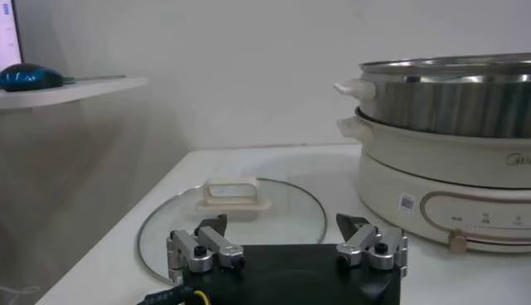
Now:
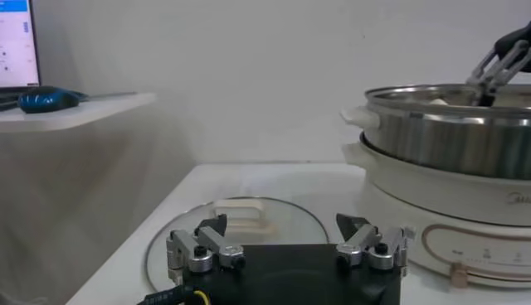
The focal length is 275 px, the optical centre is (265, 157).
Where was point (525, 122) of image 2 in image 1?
[525, 77]
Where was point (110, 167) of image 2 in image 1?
[102, 156]
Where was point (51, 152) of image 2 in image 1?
[40, 142]
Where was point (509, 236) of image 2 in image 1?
[509, 199]
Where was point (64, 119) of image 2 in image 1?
[47, 95]
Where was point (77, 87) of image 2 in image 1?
[63, 71]
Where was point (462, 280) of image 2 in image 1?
[461, 247]
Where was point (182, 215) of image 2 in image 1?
[176, 197]
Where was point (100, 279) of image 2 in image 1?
[92, 260]
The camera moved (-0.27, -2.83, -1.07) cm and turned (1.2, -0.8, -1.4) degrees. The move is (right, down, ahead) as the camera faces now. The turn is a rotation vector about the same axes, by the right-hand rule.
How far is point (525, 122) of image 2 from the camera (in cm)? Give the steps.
Match in image 1: (525, 77)
Lens distortion: small
Corrected for the turn = (525, 77) rotated by (-1.2, 0.8, 1.4) degrees = (533, 89)
Disparity in y = 89 - 122 = -33 px
Pixels from centre = 89 - 157 = -68 px
Depth = (focal length × move down - pixels from centre × move ahead) / disparity = (275 × (-2.83) - (-68) × (-1.07)) / (-33) = (-778.25 - 72.76) / (-33) = -851.01 / (-33) = 25.8 cm
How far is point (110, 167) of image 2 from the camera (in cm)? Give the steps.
Match in image 1: (102, 156)
Lens distortion: small
Corrected for the turn = (102, 156) rotated by (-1.2, 0.8, 1.4) degrees = (107, 158)
Disparity in y = 158 - 167 = -9 px, too small to triangulate
Depth by eye ≈ 81.5 cm
